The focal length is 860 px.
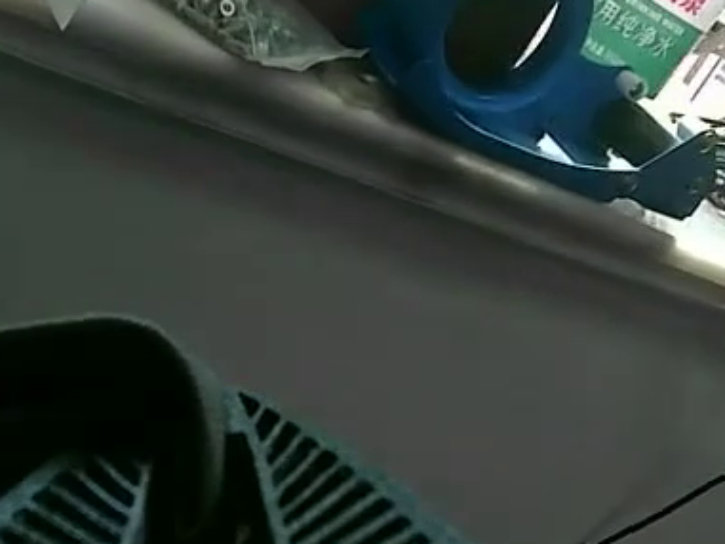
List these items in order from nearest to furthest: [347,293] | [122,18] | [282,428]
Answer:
[282,428] → [122,18] → [347,293]

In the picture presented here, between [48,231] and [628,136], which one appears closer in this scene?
[48,231]

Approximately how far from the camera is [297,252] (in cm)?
39.9

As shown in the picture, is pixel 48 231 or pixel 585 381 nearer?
pixel 48 231

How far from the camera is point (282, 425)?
117 mm

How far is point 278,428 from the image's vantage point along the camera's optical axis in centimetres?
11.7

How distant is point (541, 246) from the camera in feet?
1.42

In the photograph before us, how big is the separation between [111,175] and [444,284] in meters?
0.17

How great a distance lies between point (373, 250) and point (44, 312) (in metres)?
0.15

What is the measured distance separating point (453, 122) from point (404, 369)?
13.5 cm

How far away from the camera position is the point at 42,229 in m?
0.36

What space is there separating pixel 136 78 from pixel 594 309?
0.884ft

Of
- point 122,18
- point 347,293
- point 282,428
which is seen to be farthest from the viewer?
point 347,293

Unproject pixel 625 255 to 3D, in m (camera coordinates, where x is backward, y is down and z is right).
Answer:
(-0.451, -0.008, 0.133)

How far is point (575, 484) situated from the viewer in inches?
21.46

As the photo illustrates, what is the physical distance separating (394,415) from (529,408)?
0.263ft

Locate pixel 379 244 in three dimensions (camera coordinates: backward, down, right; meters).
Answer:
(-0.408, -0.013, 0.008)

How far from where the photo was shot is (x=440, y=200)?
1.314 feet

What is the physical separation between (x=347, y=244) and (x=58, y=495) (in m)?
0.31

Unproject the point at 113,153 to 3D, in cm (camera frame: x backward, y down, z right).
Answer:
(-34.6, -4.9, -10.2)

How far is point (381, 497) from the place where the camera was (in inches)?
4.07

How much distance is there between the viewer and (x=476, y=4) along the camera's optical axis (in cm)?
42.6

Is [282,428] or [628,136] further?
[628,136]
